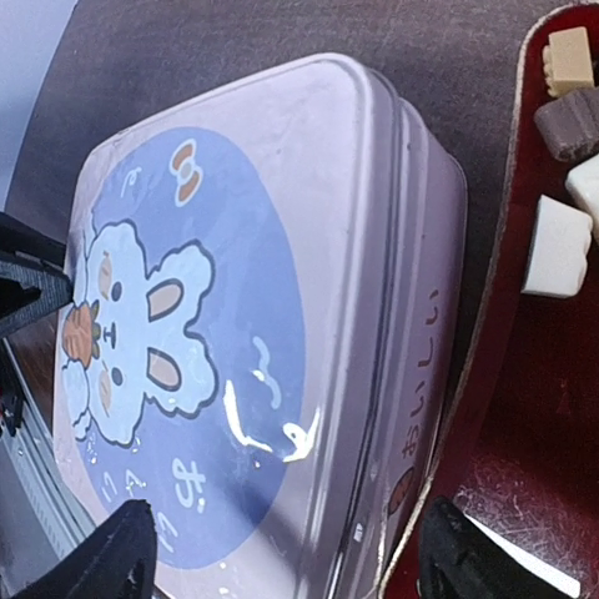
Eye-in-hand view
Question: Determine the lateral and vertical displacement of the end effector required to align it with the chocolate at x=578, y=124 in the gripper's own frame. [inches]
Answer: right by 3 in, up by 4 in

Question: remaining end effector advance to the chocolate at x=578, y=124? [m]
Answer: 0.04 m

